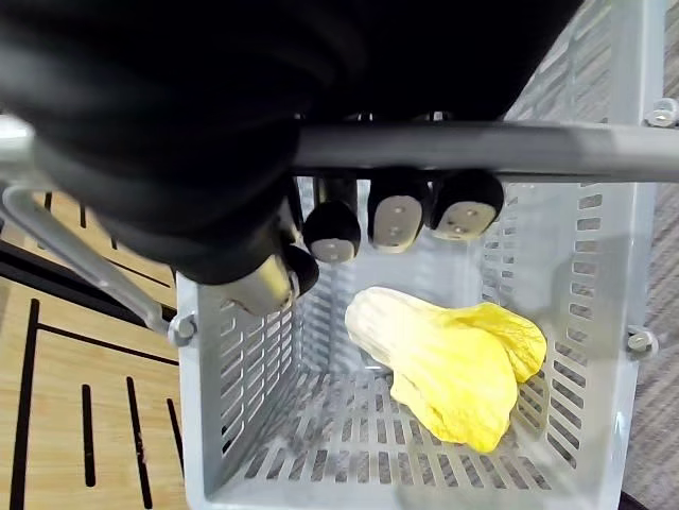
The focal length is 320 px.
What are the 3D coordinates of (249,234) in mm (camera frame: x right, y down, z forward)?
(-16, -7, 64)

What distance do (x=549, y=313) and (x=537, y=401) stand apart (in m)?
0.065

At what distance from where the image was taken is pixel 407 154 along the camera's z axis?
0.237ft

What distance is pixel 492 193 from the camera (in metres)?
0.078

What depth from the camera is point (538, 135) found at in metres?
0.069

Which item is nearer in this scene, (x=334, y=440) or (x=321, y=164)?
(x=321, y=164)

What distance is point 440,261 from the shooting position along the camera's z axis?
0.369 metres

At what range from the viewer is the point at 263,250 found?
7.3 centimetres

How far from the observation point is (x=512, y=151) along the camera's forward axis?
0.070 metres

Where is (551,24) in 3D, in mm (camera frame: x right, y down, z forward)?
(38, -42, 56)

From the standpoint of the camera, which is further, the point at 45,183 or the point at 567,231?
the point at 567,231

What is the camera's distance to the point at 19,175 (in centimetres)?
7.8

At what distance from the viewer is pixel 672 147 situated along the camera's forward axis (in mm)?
67

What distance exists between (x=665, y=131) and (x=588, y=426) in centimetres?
18.6

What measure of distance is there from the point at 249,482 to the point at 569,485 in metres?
0.194

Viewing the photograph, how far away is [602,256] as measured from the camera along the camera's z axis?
0.176 metres

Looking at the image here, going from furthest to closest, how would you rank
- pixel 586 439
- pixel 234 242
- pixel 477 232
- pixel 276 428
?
pixel 276 428 > pixel 586 439 > pixel 477 232 > pixel 234 242

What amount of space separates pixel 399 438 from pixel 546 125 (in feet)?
0.767

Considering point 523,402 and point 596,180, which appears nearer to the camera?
point 596,180

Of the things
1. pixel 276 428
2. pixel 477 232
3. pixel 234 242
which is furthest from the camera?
pixel 276 428

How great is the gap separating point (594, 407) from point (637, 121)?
0.493 ft

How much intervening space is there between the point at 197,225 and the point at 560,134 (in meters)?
0.076

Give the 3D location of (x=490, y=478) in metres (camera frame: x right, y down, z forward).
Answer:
(0.101, 0.135, 0.204)
